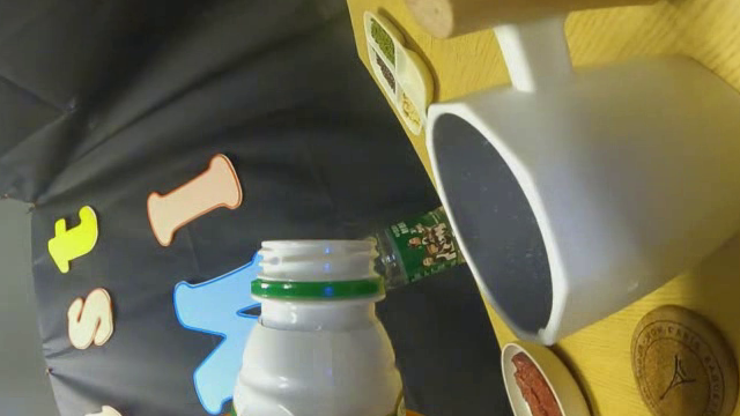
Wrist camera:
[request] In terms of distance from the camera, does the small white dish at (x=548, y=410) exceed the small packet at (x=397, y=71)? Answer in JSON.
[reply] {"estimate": false}
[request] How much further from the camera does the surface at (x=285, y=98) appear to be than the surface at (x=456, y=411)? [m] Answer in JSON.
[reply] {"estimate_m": 0.283}
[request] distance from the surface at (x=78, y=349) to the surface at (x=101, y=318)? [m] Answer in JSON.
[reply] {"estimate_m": 0.176}
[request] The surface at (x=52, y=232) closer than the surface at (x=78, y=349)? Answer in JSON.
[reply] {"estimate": false}
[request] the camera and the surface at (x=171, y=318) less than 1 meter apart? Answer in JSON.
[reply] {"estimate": true}
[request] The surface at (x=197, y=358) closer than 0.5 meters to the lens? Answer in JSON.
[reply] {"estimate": false}
